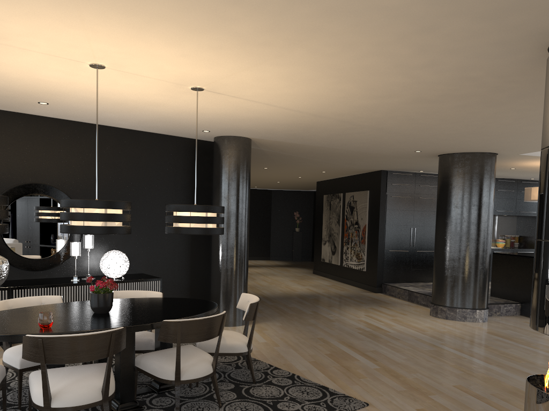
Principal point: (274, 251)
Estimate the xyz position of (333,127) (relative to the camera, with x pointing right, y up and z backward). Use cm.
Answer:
(74, 153, -589)

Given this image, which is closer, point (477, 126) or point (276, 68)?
point (276, 68)

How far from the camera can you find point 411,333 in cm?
676

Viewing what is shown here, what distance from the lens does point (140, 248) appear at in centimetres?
659

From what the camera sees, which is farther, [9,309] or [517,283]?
[517,283]

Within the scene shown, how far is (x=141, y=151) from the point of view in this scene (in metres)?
6.50

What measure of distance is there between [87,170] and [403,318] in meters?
5.32

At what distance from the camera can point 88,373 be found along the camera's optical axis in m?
3.35

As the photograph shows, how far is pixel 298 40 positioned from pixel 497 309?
22.3 ft

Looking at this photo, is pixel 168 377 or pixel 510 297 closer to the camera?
pixel 168 377

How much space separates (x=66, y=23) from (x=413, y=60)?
2330 mm

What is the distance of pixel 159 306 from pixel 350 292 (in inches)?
273

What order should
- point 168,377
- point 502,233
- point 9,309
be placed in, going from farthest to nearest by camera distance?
point 502,233 → point 9,309 → point 168,377

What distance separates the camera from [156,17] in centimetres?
278

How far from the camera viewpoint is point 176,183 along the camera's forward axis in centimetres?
687

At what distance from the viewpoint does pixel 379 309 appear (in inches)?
338

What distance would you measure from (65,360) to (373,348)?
390 cm

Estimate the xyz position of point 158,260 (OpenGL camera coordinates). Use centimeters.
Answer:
(-165, -15, -678)

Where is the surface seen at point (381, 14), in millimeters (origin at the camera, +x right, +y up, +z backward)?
(601, 1329, -2659)

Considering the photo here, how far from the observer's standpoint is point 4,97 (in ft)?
15.9

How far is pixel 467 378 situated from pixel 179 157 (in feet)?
15.5

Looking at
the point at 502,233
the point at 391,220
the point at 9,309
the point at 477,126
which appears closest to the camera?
the point at 9,309

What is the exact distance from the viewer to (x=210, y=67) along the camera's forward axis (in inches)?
145
